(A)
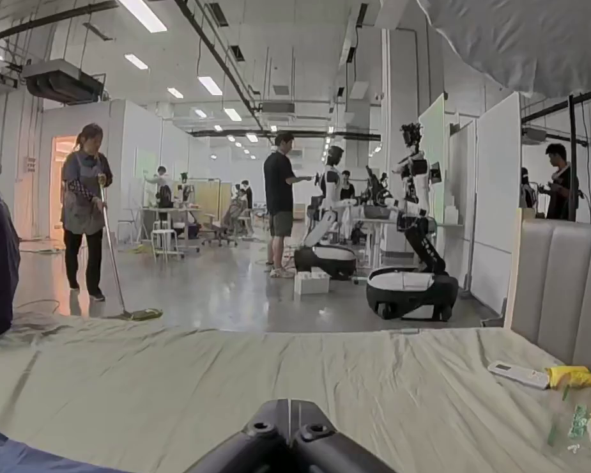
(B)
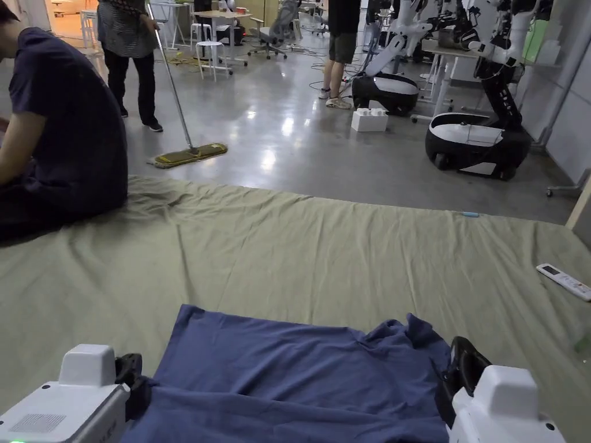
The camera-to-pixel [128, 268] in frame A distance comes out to 14.8 feet.
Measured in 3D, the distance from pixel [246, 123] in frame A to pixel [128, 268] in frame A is 13.7 feet.
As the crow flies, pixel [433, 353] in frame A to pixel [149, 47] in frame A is 25.9 feet.
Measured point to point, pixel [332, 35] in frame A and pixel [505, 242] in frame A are 19.1 feet apart.
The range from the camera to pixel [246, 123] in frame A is 24.3 feet.
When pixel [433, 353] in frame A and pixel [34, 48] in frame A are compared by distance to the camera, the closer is pixel [433, 353] in frame A.
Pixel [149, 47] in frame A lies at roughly 21.5 feet from the camera.
